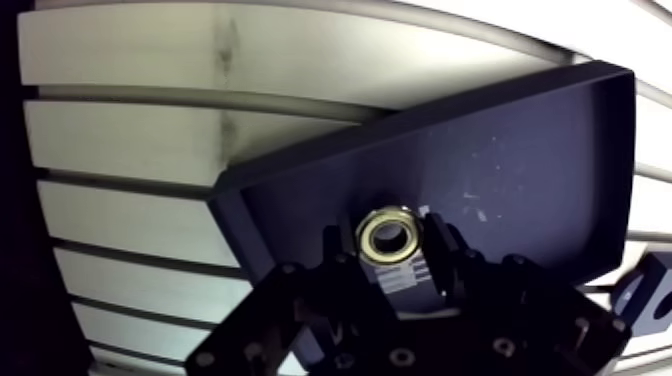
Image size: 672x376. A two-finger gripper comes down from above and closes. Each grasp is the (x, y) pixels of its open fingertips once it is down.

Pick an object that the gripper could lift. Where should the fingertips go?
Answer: [[425, 81], [439, 135]]

